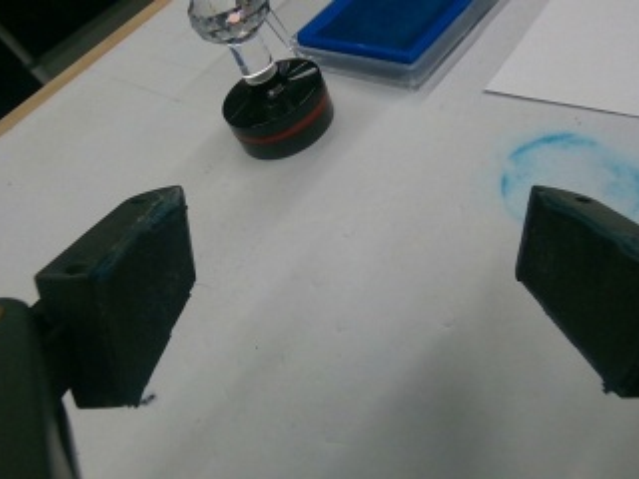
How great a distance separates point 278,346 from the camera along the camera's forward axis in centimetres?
15.4

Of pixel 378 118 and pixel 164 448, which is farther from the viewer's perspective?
pixel 378 118

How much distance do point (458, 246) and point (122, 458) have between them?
5.40 inches

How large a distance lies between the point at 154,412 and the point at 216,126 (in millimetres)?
160

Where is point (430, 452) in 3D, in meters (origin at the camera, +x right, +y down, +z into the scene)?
(0.031, 0.059, 0.118)

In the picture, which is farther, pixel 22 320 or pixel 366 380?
pixel 366 380

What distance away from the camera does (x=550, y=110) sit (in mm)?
174

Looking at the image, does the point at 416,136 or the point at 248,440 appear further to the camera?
the point at 416,136

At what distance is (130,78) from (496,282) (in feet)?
1.028

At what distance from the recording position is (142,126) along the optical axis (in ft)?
0.935

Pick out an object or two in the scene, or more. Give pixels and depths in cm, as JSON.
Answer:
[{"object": "stamp", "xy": [274, 94], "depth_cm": 20.5}]

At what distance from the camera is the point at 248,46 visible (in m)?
0.187

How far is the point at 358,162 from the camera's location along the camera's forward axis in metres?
0.195

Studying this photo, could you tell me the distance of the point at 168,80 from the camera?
0.312 metres

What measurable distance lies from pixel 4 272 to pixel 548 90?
0.286 m

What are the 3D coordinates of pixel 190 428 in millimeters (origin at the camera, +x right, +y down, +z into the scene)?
(-43, 64, 147)

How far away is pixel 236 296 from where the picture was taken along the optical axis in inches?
6.84

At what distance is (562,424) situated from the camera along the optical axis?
0.111 meters
